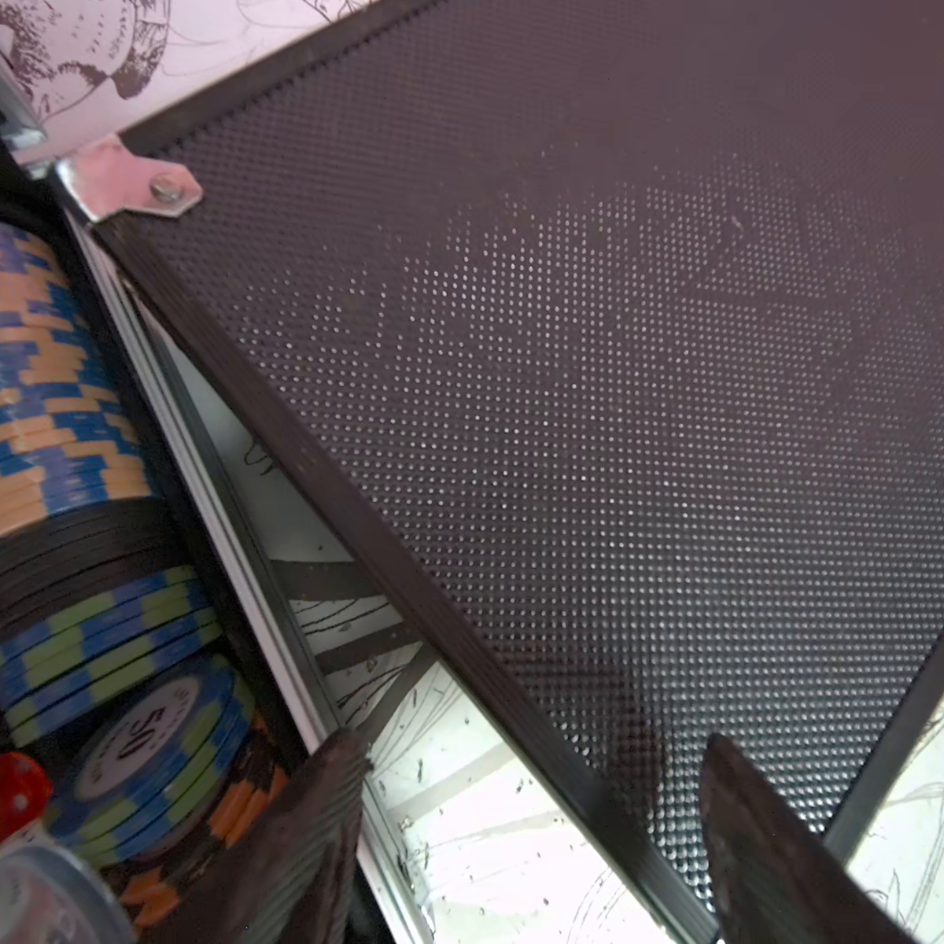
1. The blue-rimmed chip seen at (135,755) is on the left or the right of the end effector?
left
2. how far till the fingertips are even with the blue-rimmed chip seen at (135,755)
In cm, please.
0.8
